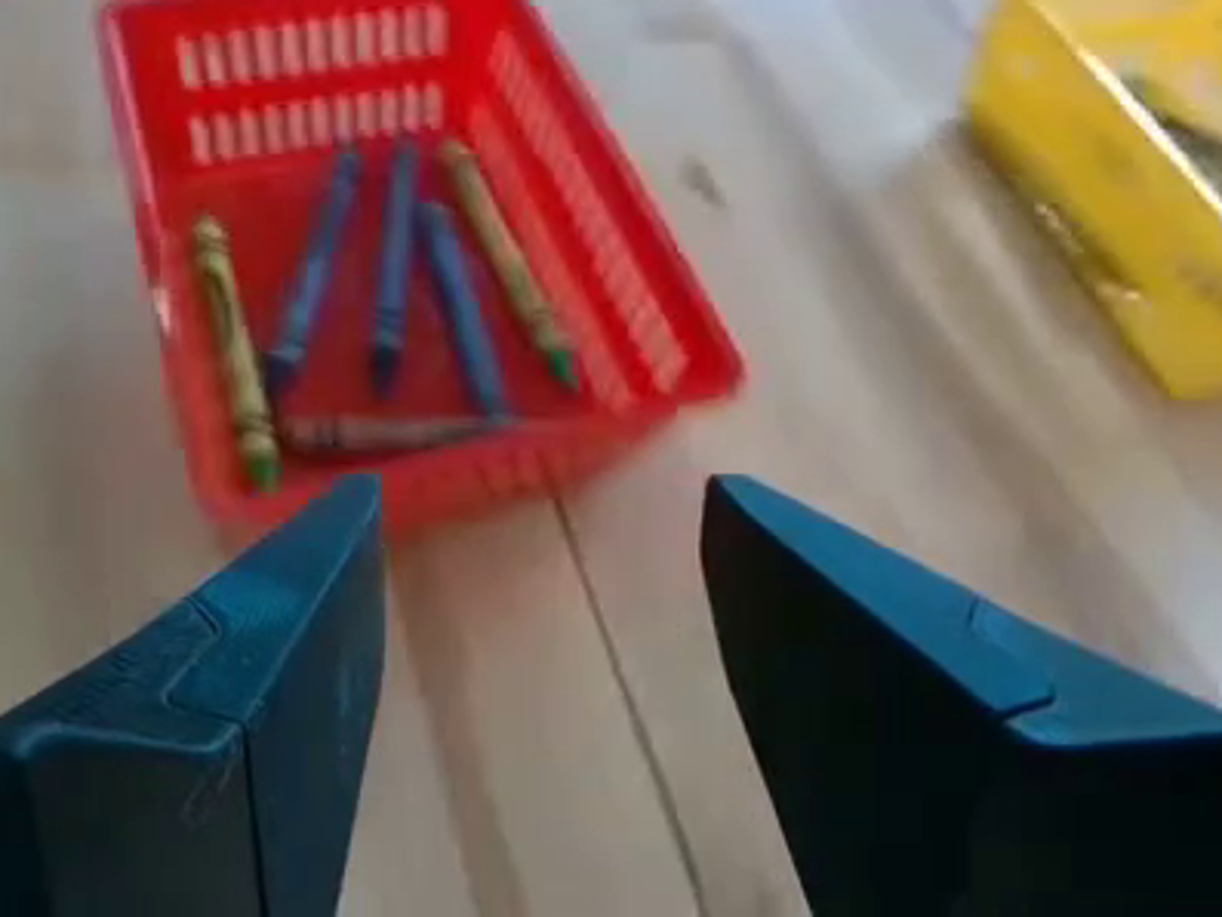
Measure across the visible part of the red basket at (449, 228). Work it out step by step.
Real size ≈ 11.2 cm
Opposite edges: (148, 289), (643, 190)
Size in pixels = √((643 - 148)² + (289 - 190)²) = 505 px
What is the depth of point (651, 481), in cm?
25.6
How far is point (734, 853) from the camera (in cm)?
20.8
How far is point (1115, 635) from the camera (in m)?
0.246
